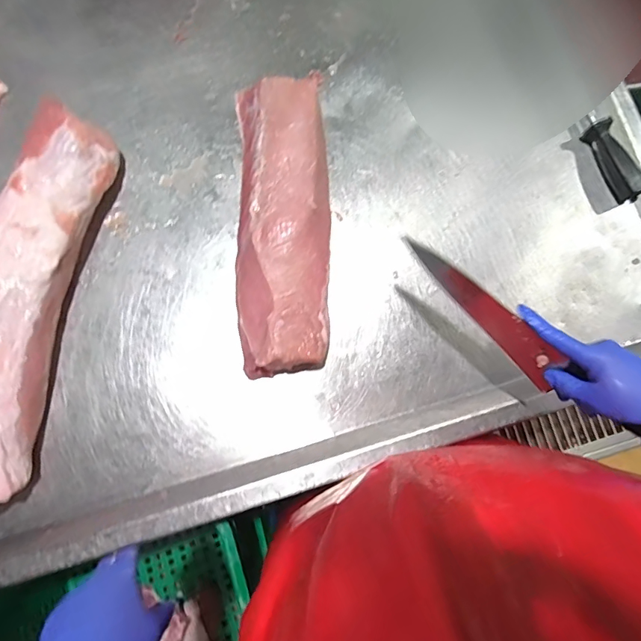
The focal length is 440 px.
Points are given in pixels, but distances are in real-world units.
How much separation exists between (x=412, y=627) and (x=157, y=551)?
31.06 inches

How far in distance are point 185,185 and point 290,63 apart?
254mm

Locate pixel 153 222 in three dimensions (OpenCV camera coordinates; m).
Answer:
(-0.237, -0.139, 0.624)

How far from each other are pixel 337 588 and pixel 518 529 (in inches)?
4.74

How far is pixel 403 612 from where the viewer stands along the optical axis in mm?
246

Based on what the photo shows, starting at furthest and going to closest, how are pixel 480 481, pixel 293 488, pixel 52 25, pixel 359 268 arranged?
pixel 52 25, pixel 359 268, pixel 293 488, pixel 480 481

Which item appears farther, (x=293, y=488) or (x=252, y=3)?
(x=252, y=3)

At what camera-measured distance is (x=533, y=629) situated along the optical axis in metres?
0.21

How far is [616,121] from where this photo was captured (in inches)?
26.58

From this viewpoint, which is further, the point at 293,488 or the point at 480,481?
the point at 293,488

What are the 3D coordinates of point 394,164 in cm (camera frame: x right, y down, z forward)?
(11.1, -23.2, 65.7)

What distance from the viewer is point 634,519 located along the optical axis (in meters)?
0.24

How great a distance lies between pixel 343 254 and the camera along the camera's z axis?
62.2 centimetres

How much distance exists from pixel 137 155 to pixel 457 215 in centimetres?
47.4

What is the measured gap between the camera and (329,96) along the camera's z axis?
0.67 m

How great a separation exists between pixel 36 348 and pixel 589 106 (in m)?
0.85

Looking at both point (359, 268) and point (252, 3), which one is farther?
point (252, 3)

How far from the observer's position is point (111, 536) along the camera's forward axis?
1.691 ft

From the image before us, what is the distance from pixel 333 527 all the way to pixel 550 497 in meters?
0.16

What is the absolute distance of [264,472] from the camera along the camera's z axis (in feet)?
1.83

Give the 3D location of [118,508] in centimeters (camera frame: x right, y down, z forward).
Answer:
(-24.5, 22.8, 53.4)

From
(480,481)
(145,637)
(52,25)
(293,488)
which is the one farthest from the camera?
(52,25)

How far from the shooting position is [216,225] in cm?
62.4
